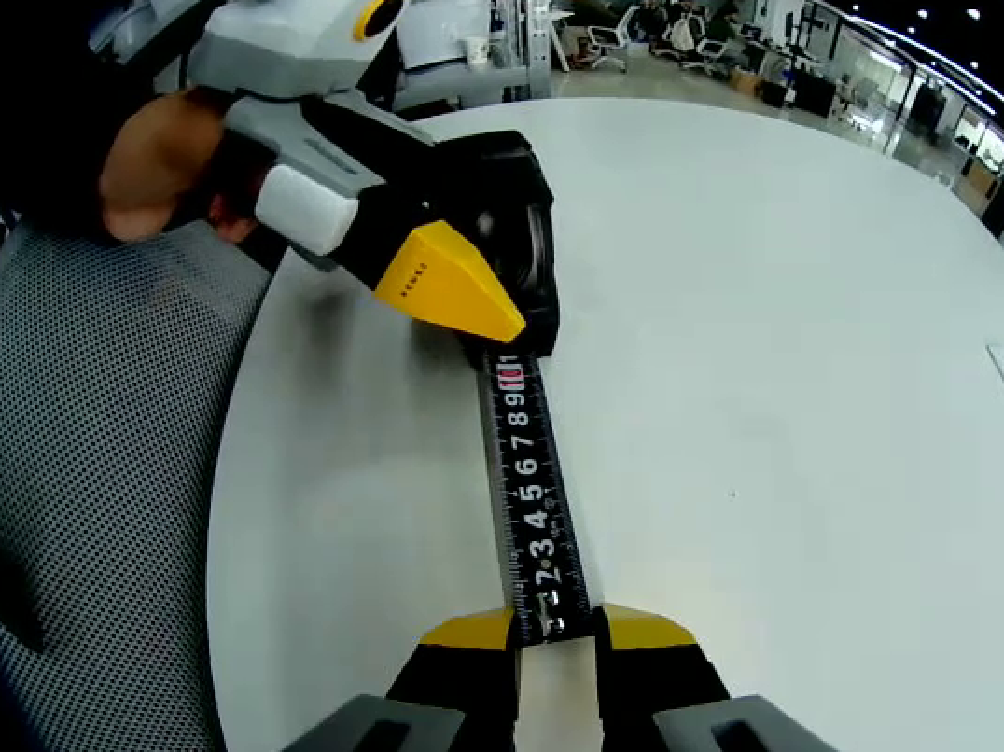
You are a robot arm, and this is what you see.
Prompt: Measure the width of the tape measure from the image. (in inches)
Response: About 0.9in.

